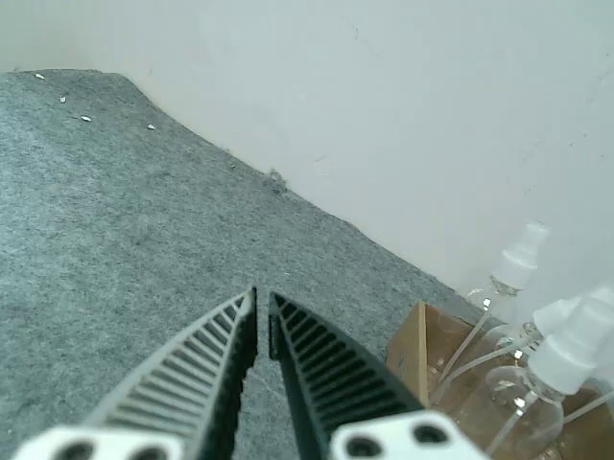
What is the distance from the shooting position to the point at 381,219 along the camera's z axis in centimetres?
50.1

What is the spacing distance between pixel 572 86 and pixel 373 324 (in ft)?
0.89

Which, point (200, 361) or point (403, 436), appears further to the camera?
point (200, 361)

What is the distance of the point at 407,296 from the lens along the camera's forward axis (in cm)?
43.5

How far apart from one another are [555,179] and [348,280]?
218 mm

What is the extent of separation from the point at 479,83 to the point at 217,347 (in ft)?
1.30

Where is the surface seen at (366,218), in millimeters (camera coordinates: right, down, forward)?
(73, -17, 508)

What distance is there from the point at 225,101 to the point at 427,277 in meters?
0.32

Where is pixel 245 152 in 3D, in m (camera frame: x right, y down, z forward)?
(-0.075, -0.100, 0.545)

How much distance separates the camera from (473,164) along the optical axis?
0.44 m

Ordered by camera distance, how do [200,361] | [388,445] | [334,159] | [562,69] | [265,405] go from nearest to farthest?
[388,445]
[200,361]
[265,405]
[562,69]
[334,159]

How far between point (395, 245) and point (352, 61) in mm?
208

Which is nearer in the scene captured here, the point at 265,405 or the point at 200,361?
the point at 200,361

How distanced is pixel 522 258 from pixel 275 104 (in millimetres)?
334

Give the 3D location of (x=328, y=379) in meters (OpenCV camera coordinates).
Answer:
(0.005, 0.032, 0.094)

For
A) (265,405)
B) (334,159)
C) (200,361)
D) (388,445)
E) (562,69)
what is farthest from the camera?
(334,159)

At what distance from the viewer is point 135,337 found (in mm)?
267

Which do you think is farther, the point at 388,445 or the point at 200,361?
the point at 200,361

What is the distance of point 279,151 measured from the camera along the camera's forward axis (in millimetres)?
524

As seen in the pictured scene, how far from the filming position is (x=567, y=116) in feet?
1.28

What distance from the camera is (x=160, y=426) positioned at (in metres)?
0.08

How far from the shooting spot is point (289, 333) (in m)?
0.11

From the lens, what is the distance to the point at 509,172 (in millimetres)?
426
